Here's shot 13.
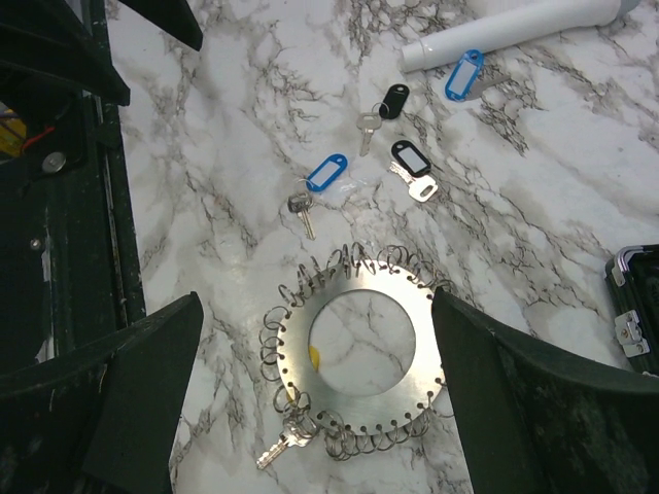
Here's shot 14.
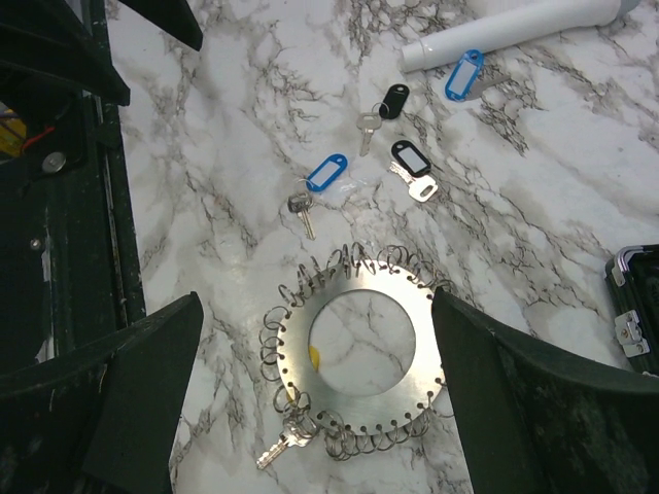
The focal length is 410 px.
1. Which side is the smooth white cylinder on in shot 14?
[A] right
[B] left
[A]
